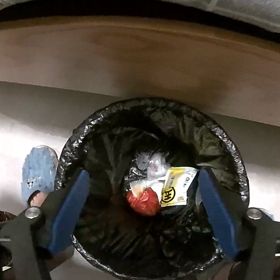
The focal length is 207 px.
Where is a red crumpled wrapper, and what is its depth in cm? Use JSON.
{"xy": [142, 203], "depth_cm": 46.3}
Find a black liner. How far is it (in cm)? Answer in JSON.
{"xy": [87, 133], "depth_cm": 28.7}
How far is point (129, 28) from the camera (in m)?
0.157
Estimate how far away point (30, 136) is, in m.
0.584
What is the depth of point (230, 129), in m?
0.532
